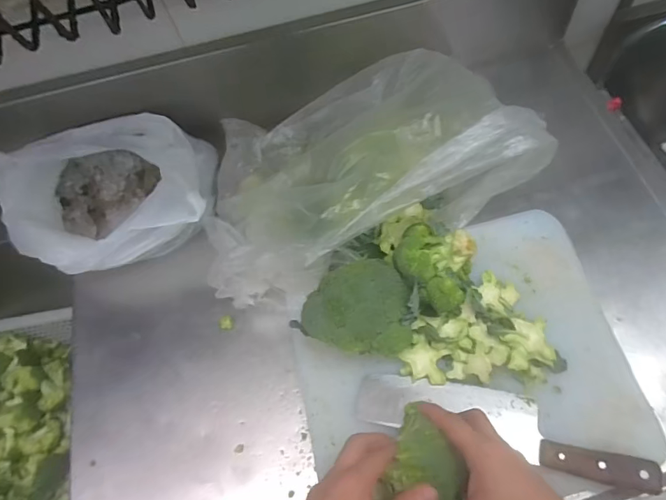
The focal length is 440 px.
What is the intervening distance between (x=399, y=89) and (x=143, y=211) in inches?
14.75

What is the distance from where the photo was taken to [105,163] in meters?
0.690

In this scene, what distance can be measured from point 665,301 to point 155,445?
0.696 meters

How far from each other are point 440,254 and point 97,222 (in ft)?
1.658

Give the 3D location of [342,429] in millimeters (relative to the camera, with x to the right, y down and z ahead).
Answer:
(13, 215, 532)

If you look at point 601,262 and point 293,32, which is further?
point 293,32

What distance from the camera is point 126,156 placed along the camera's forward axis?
2.274 ft

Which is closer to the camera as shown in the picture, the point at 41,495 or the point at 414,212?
the point at 414,212

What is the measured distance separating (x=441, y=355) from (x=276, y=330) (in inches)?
9.02

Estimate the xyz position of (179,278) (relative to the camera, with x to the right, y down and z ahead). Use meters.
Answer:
(-0.228, 0.043, 0.691)

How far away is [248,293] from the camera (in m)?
0.591

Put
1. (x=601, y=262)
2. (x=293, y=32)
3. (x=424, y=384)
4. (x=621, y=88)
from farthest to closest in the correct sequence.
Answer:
(x=621, y=88) > (x=293, y=32) > (x=601, y=262) > (x=424, y=384)

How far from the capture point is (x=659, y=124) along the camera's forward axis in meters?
1.181

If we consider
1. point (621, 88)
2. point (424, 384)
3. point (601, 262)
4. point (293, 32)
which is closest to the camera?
point (424, 384)

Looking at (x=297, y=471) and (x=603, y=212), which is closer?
(x=297, y=471)

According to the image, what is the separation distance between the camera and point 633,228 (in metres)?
0.608

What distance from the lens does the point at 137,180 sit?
705 mm

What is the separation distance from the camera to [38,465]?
0.862 meters

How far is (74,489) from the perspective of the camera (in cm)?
57.3

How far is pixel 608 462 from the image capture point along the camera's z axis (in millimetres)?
446

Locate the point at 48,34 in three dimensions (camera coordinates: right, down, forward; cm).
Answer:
(-34.7, -26.5, 58.0)

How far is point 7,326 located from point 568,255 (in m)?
1.111

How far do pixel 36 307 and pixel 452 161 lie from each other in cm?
114.3
